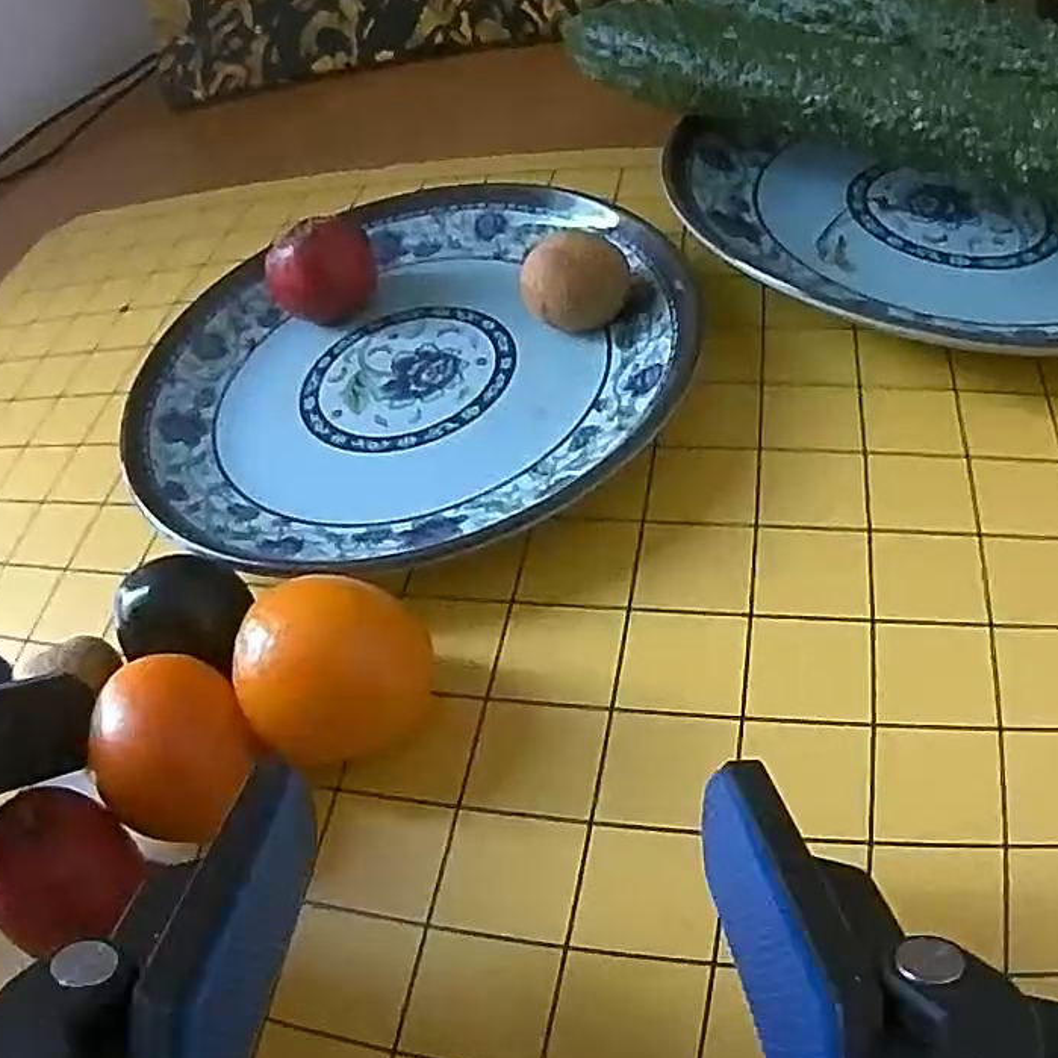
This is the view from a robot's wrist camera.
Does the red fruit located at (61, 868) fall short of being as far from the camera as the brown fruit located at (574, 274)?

yes

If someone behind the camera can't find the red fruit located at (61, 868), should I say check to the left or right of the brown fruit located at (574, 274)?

left

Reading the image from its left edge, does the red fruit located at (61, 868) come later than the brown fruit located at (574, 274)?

no

